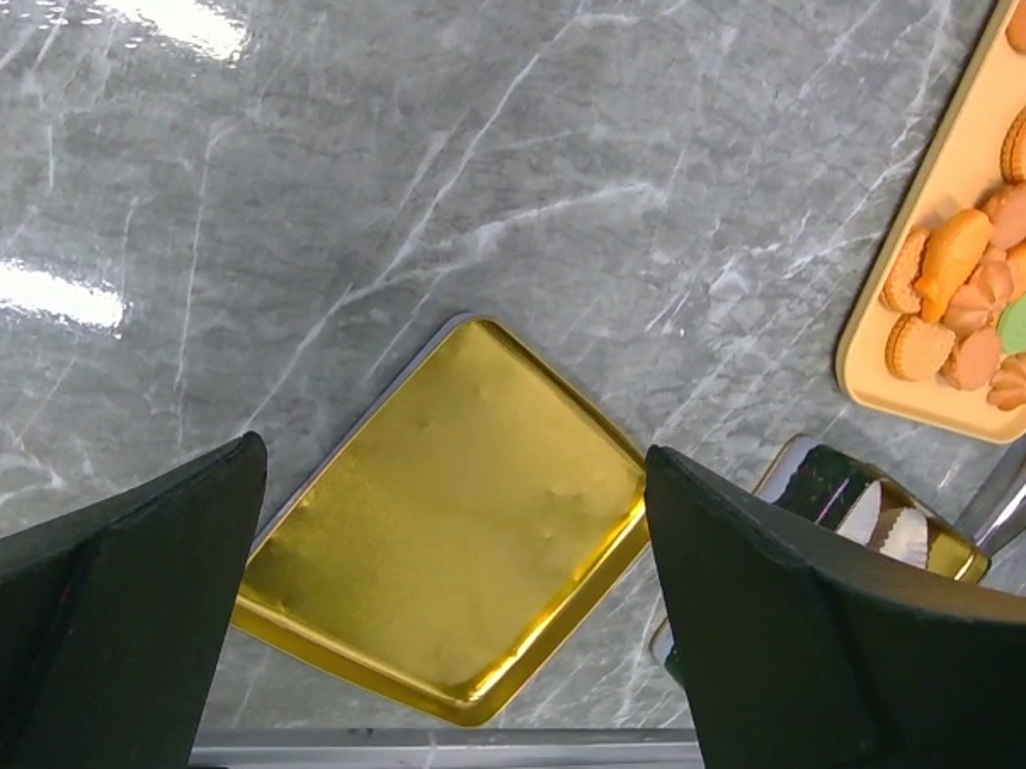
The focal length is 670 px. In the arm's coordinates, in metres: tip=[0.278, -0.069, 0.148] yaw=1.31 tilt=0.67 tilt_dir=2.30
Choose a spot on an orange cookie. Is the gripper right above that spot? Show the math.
Orange cookie: pixel (917, 347)
Where the gripper would land: (330, 317)
Offset right in the picture ~ 0.342 m
Offset up in the picture ~ -0.045 m
Picture right, in the arm's axes = (cos(yaw), sin(yaw)) = (cos(1.31), sin(1.31)) = (0.258, 0.966)
Picture up, in the arm's axes = (-sin(yaw), cos(yaw)) = (-0.966, 0.258)
Move = offset right * picture right + offset up * picture up = 0.342 * (0.258, 0.966) + (-0.045) * (-0.966, 0.258) = (0.132, 0.319) m
New position = tip + move = (0.278, -0.069) + (0.132, 0.319) = (0.410, 0.250) m
Distance to move = sqrt(0.132**2 + 0.319**2) = 0.345 m
Lined up (within 0.02 m)? 0.345 >= 0.02, so no
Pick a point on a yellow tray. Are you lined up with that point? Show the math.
Yellow tray: pixel (472, 518)
Where the gripper would land: (330, 317)
Offset right in the picture ~ 0.063 m
Offset up in the picture ~ -0.108 m
Picture right, in the arm's axes = (cos(yaw), sin(yaw)) = (cos(1.31), sin(1.31)) = (0.258, 0.966)
Picture up, in the arm's axes = (-sin(yaw), cos(yaw)) = (-0.966, 0.258)
Move = offset right * picture right + offset up * picture up = 0.063 * (0.258, 0.966) + (-0.108) * (-0.966, 0.258) = (0.121, 0.033) m
New position = tip + move = (0.278, -0.069) + (0.121, 0.033) = (0.399, -0.036) m
Distance to move = sqrt(0.121**2 + 0.033**2) = 0.125 m
Lined up (within 0.02 m)? 0.125 >= 0.02, so no
